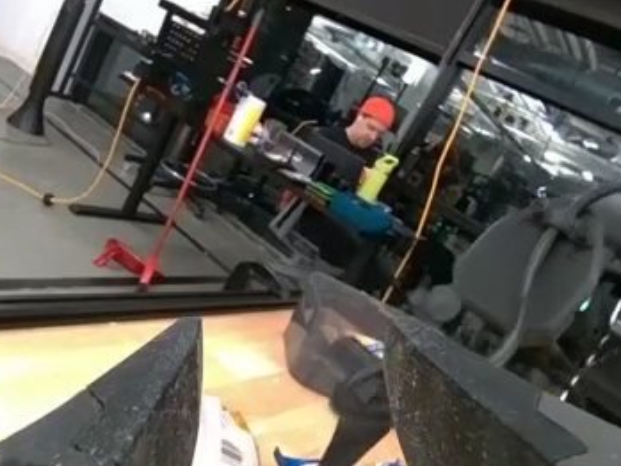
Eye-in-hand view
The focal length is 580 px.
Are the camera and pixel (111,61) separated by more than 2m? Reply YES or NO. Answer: YES
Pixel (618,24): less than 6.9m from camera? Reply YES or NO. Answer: YES
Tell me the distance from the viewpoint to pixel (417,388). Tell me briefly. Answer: The camera is 0.1m from pixel (417,388).
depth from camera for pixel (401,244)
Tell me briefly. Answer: It's about 2.5m away.
